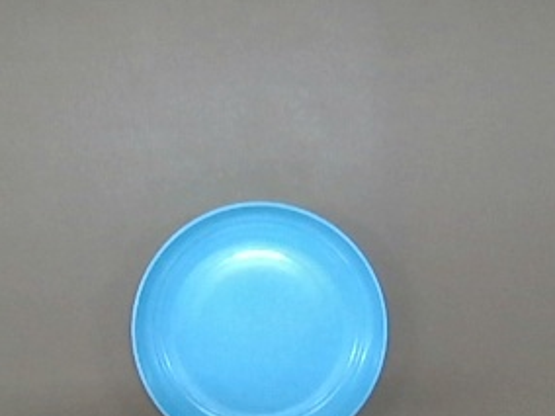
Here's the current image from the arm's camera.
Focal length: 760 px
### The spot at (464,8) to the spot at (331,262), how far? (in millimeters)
Looks like 232 mm.

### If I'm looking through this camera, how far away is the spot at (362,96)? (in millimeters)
That's 619 mm.

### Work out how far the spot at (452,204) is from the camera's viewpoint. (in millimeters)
Maybe 620 mm.

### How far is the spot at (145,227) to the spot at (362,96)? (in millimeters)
About 204 mm.

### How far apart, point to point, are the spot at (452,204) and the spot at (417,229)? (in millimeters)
35 mm

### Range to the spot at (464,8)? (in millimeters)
Estimated at 626 mm.

